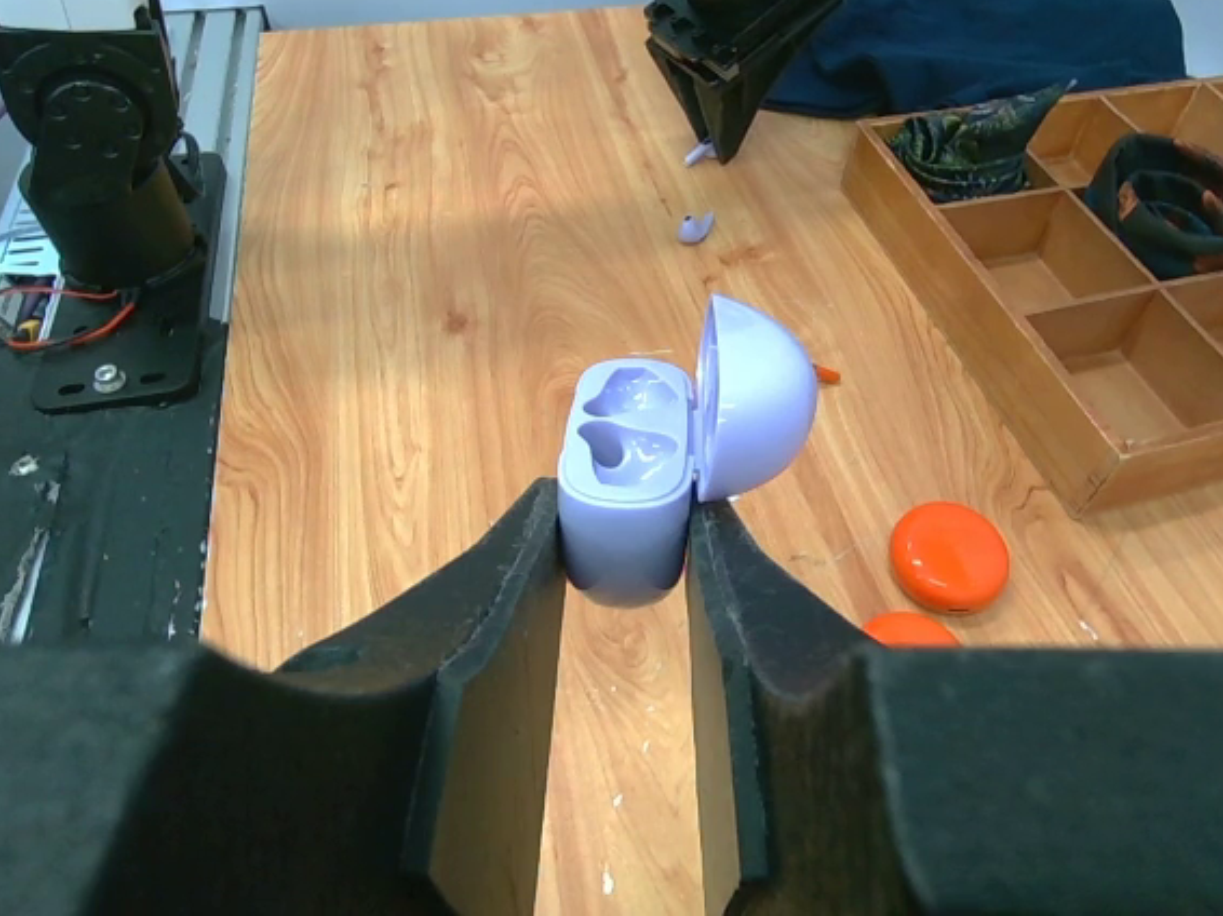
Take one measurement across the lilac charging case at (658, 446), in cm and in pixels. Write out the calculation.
True span ≈ 4.6 cm
Opposite edges: (564, 545), (777, 324)
Apparent span = √((777 - 564)² + (545 - 324)²) = 307 px
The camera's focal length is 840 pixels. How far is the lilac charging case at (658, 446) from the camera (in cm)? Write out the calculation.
Depth = focal length × true span / apparent span = 840 × 4.6 / 307 = 12.6 cm
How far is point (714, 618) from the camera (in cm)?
8.7
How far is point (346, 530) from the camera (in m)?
0.360
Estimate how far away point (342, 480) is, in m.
0.376
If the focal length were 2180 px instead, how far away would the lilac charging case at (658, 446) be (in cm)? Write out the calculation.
Depth = focal length × true span / apparent span = 2180 × 4.6 / 307 = 32.7 cm
